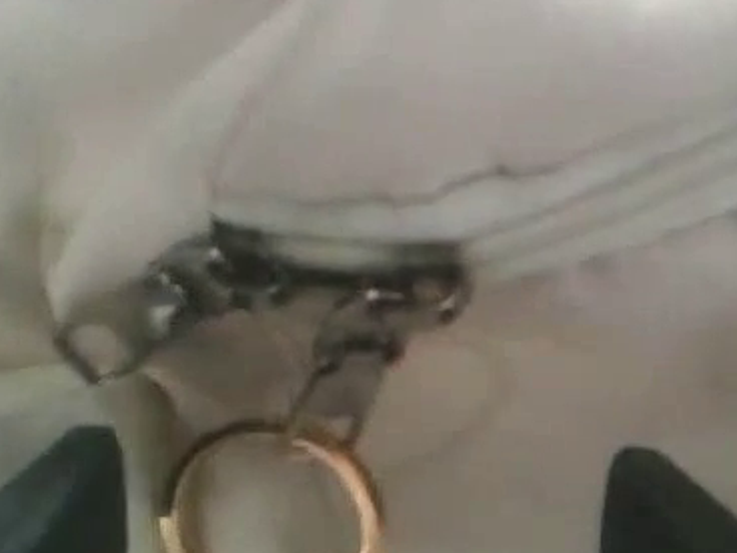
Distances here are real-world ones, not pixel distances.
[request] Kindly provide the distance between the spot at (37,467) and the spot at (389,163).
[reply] about 4.8 centimeters
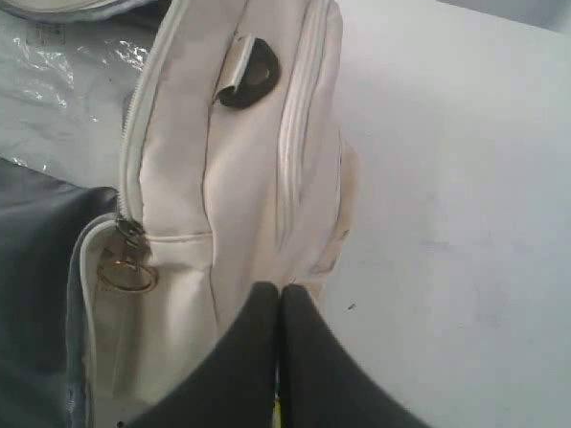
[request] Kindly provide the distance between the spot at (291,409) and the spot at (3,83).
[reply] about 40.1 centimeters
